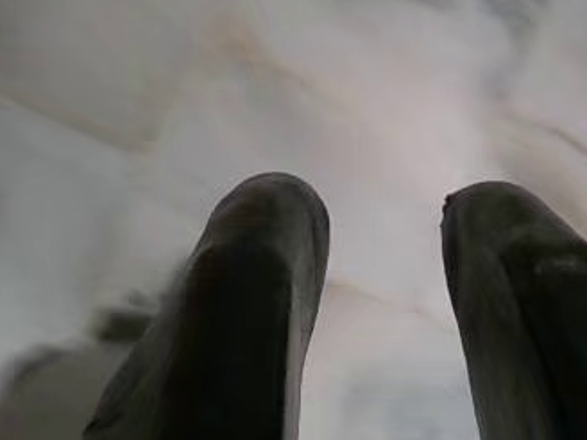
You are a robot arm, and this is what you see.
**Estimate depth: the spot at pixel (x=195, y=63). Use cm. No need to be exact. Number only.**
65

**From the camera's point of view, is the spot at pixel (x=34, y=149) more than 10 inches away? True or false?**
true

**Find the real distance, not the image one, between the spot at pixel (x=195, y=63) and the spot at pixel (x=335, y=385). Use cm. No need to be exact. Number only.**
32

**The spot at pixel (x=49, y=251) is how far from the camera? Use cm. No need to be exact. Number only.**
66

